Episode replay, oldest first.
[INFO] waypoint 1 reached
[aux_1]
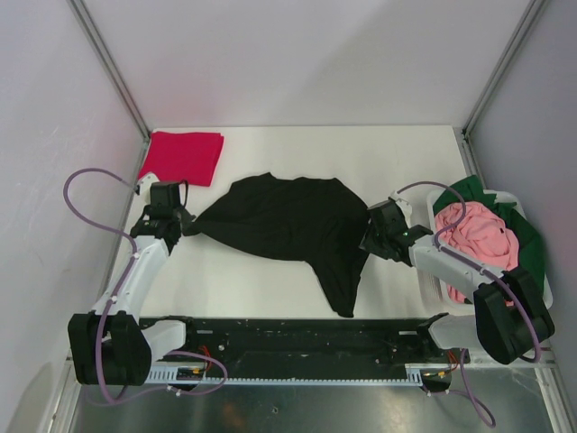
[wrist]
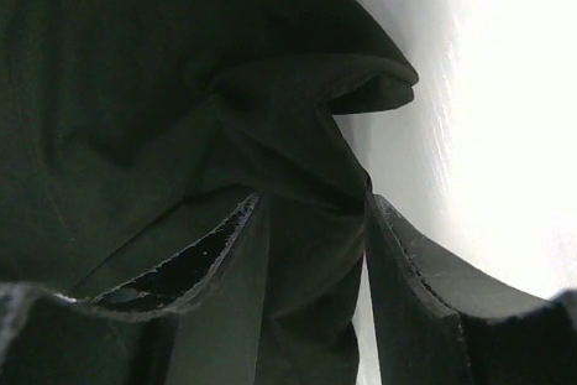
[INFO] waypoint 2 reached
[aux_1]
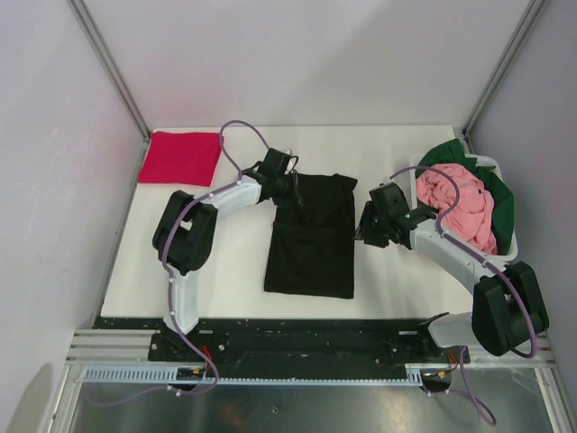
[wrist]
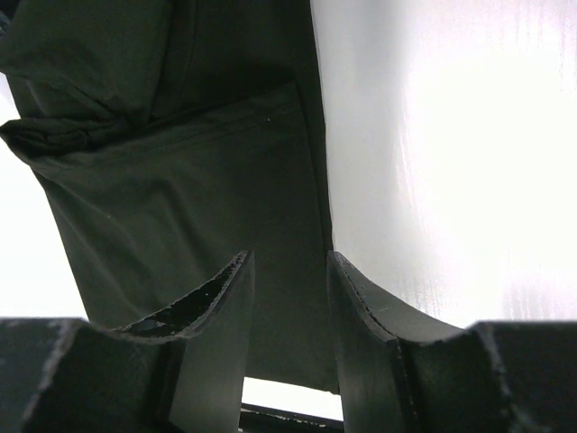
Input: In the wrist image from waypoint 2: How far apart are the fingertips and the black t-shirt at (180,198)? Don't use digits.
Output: Thirteen centimetres.
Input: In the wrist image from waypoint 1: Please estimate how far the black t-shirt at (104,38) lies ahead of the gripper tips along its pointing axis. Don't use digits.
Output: Eight centimetres.
